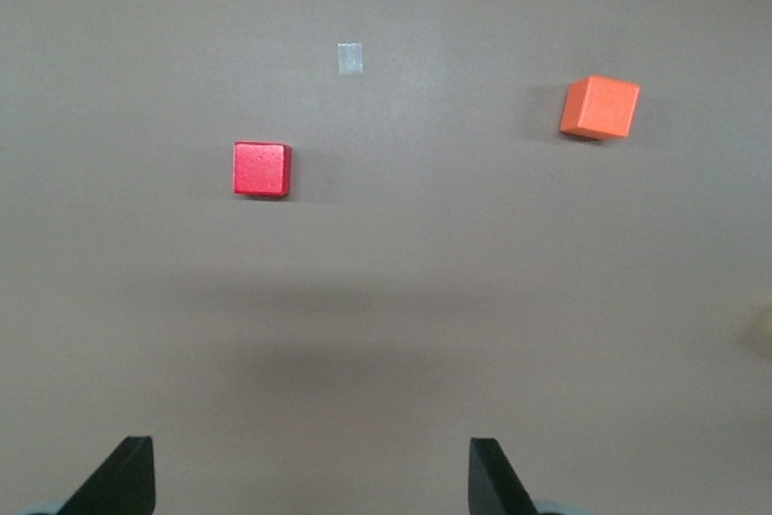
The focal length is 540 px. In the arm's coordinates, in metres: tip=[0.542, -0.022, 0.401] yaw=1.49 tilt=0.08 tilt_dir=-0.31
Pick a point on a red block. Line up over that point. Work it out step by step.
Red block: pixel (261, 164)
Spot straight below the gripper: (344, 242)
Error right in the image ≈ -0.075 m
Error up in the image ≈ 0.082 m
Image right, in the arm's axes = (cos(yaw), sin(yaw)) = (cos(1.49), sin(1.49)) = (0.081, 0.997)
Image up, in the arm's axes = (-sin(yaw), cos(yaw)) = (-0.997, 0.081)
Move = error right × image right + error up × image up = -0.075 × (0.081, 0.997) + 0.082 × (-0.997, 0.081) = (-0.088, -0.068) m
Goal = tip + move = (0.542, -0.022) + (-0.088, -0.068) = (0.454, -0.090) m
Length of the move = √((-0.088)² + (-0.068)²) = 0.111 m
Lined up before the move (within 0.02 m)? 0.111 ≥ 0.02, so no
